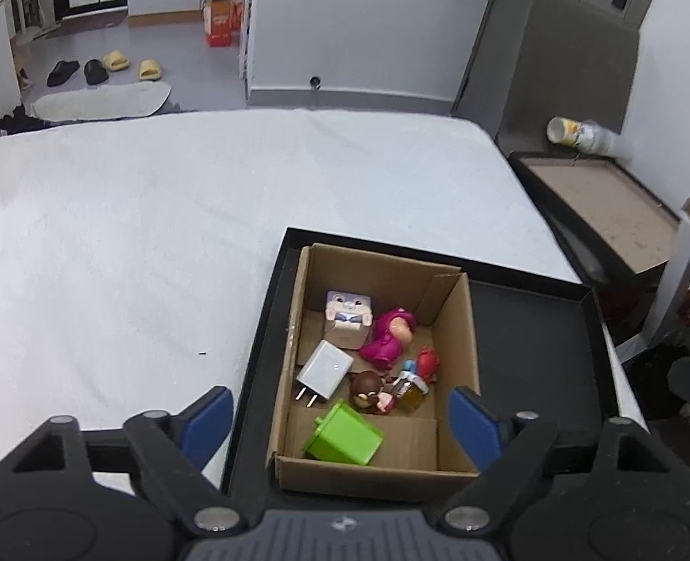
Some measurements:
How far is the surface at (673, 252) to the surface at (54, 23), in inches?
Around 142.5 in, point to point.
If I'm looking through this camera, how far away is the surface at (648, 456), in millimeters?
I'd estimate 70 mm.
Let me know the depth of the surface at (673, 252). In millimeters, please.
Close to 487 mm.
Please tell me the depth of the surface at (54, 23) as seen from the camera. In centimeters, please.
It's roughly 217.3 cm from the lens.
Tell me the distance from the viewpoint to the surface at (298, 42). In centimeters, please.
Roughly 150.2 cm.
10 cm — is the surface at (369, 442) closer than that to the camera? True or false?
False
